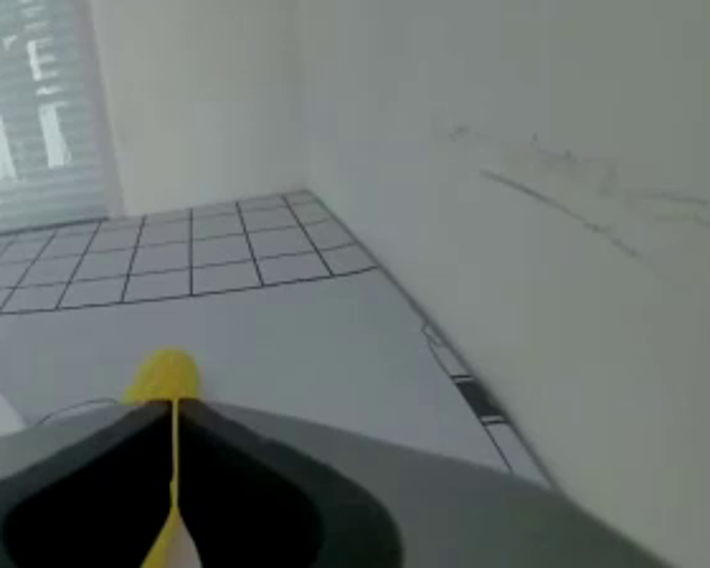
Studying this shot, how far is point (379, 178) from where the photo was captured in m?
0.372

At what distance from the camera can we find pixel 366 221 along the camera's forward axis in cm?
41.7

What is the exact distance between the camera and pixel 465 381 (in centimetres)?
28.1

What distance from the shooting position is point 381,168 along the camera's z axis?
36.4 cm

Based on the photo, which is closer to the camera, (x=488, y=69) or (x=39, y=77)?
(x=488, y=69)

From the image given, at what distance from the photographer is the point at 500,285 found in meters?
0.257

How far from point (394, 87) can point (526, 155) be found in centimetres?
14.4

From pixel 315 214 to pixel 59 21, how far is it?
0.429 meters

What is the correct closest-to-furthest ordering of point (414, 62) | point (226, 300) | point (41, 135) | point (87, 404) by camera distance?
point (87, 404)
point (414, 62)
point (226, 300)
point (41, 135)

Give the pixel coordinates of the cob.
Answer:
(161,379)

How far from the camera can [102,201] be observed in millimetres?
460

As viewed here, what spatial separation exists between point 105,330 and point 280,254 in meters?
0.196

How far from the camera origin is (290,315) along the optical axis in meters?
0.324

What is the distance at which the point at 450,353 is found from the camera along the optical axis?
11.89 inches

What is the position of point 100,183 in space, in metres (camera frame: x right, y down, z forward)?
(-0.352, -0.140, 0.445)

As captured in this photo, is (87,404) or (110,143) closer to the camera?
(87,404)

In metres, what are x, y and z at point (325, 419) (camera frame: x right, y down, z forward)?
(-0.015, 0.084, 0.245)

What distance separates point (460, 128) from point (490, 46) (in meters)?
0.057
